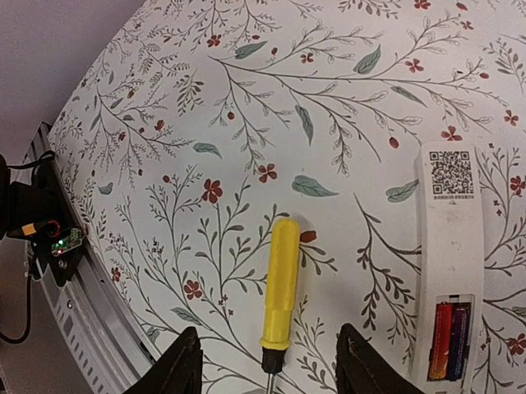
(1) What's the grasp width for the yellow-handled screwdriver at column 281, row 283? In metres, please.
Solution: 0.017 m.
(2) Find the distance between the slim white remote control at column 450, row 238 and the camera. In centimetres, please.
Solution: 12.7 cm.
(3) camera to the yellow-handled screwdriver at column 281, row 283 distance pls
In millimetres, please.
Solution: 158 mm.
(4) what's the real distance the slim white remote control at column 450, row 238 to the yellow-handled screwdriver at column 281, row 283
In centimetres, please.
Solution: 10.0 cm.
